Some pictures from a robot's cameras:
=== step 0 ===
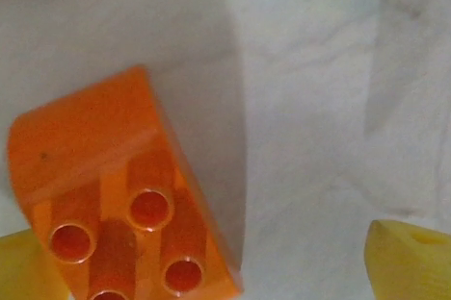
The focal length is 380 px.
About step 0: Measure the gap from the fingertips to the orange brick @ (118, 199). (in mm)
Roughly 32 mm.
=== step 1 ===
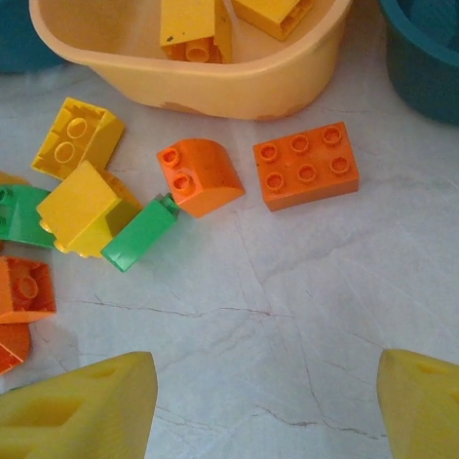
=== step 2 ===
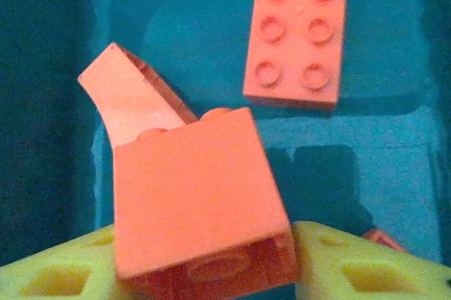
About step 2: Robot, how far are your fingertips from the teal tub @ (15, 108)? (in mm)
Roughly 87 mm.
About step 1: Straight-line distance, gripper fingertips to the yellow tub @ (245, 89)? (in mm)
Roughly 127 mm.
